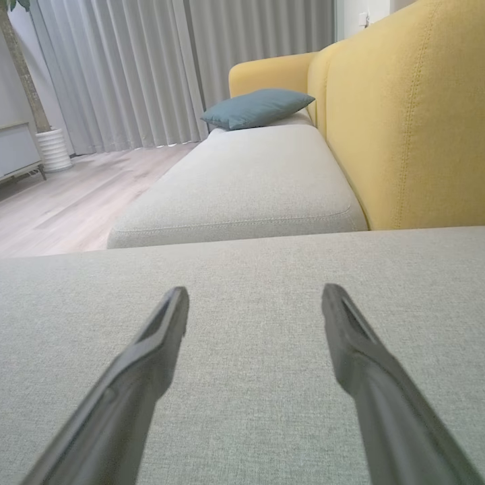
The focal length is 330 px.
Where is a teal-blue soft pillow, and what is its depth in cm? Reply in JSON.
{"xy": [263, 106], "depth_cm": 162.7}
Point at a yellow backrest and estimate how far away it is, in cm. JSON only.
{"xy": [457, 112], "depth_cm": 47.0}
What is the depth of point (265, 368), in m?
0.260
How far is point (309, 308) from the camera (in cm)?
31.3
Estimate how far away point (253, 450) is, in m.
0.209
